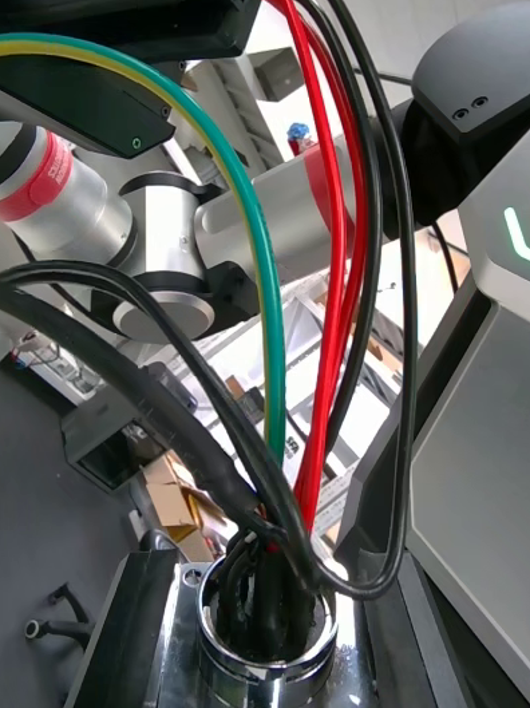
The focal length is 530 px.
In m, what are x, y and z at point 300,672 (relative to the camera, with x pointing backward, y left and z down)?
(-0.086, -0.006, 0.051)

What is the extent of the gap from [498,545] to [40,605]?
1.936 metres

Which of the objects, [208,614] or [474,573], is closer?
[208,614]

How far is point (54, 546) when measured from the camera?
6.705 ft

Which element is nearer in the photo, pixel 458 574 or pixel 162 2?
pixel 162 2

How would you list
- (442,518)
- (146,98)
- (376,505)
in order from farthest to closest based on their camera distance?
(376,505)
(442,518)
(146,98)

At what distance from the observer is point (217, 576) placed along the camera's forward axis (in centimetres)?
9.7

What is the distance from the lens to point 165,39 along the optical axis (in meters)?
0.130

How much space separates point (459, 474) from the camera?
19.1 cm

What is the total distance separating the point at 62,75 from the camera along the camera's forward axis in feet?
0.494

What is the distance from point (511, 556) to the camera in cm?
16.8

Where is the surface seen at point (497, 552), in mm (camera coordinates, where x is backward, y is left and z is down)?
(-172, -76, 65)

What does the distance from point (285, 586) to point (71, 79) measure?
5.85 inches

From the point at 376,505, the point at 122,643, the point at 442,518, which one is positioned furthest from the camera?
the point at 376,505

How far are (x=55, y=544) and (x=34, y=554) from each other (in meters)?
0.157

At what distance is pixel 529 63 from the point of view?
0.938 feet

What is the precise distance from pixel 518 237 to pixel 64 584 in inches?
82.50

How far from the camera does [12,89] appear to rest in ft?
0.493

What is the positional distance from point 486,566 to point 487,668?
30 mm

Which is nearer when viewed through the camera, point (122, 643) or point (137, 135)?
point (122, 643)

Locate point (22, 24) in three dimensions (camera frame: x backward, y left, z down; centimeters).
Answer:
(-14.2, 6.7, -9.1)

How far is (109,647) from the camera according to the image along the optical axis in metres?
0.088

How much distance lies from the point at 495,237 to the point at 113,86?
0.151 meters
